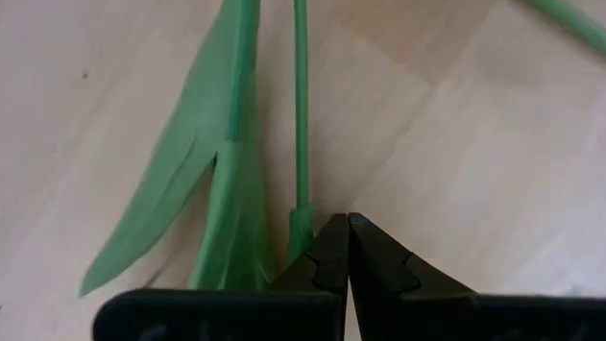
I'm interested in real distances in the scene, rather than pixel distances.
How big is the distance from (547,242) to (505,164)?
3.2 cm

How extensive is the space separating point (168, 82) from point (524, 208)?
0.136 m

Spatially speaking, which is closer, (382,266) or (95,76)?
(382,266)

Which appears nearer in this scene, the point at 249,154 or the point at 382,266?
the point at 382,266

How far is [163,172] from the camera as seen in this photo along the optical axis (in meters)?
0.109

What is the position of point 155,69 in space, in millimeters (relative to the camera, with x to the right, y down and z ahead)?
(-52, -36, 110)

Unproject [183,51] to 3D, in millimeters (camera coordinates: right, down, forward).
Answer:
(-42, -42, 110)

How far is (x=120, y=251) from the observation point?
108 millimetres

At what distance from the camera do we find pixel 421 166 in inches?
4.38

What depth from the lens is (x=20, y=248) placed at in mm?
110

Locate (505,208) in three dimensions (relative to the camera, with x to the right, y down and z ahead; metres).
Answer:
(0.074, 0.014, 0.111)

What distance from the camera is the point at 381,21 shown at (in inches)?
4.43

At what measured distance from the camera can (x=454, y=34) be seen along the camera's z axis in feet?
0.369

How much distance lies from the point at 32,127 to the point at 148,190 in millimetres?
48

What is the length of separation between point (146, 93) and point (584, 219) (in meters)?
0.164

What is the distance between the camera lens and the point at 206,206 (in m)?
0.108

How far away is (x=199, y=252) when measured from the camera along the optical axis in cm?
10.7

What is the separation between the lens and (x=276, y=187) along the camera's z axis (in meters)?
0.109

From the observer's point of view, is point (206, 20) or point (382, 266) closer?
point (382, 266)

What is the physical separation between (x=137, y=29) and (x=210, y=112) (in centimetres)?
4.1

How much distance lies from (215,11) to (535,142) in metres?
0.126
